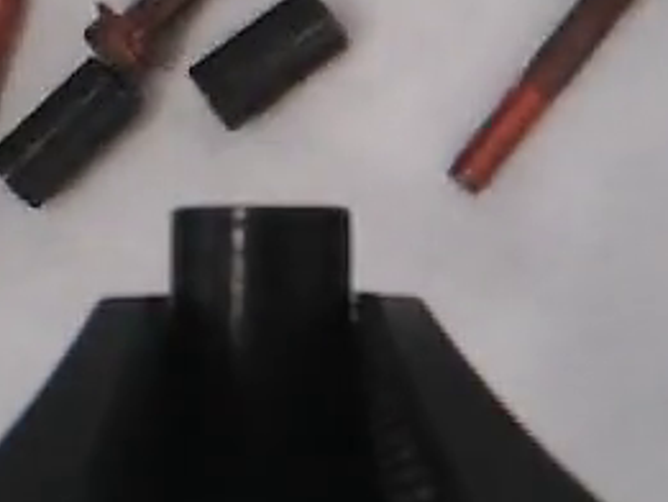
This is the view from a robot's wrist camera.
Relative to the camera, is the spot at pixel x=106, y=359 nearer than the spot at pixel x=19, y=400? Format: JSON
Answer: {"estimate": true}
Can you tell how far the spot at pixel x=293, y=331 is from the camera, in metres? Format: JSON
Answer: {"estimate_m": 0.109}
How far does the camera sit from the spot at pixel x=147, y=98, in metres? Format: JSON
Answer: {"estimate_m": 0.280}
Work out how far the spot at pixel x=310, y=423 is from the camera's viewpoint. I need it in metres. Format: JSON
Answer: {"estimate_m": 0.109}
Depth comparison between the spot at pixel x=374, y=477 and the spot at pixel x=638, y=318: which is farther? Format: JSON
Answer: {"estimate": "spot at pixel x=638, y=318"}
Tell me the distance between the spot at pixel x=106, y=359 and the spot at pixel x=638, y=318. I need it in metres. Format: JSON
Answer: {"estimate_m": 0.177}
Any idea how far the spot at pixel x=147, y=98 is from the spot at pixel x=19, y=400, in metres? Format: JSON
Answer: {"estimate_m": 0.071}
